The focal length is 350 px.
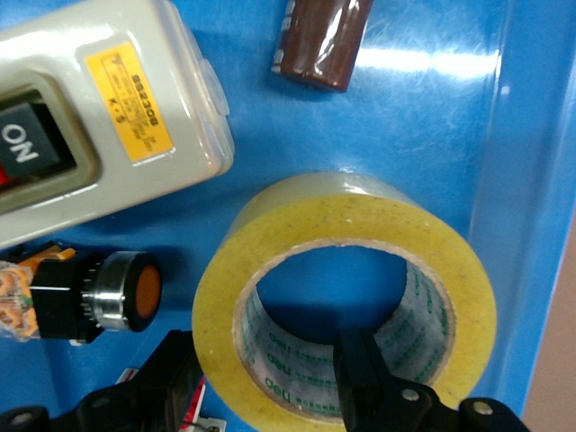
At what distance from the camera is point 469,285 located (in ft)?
0.40

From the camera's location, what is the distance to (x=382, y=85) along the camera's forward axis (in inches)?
5.77

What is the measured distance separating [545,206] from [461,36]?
7.6cm

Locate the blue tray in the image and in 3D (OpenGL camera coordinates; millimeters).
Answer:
[432, 108], at (61, 48, -149)

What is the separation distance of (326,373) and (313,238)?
0.274 feet

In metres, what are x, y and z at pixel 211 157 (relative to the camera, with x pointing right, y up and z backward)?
(-0.025, 0.019, -0.108)

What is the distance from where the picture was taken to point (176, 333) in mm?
143

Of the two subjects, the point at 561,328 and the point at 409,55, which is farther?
the point at 561,328

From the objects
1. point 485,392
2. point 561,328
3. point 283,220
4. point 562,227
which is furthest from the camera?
point 561,328

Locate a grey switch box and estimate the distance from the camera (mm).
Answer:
(99,117), 101 mm

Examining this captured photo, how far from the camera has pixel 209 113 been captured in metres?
0.11

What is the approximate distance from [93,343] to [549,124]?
232 millimetres

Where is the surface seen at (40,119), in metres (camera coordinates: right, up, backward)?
(-0.071, 0.029, -0.098)

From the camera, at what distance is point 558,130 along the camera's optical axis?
0.13 metres

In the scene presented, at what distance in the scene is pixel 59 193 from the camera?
10.6cm

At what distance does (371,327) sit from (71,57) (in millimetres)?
168

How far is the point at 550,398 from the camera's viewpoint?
20.0 cm

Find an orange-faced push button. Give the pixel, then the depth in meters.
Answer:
[117,292], 0.141 meters

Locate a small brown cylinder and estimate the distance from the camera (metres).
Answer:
[322, 40], 0.119 metres

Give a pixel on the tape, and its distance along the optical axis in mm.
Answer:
[346,216], 112 mm

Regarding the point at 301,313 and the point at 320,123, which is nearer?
the point at 320,123

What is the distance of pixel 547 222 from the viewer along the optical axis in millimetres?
136
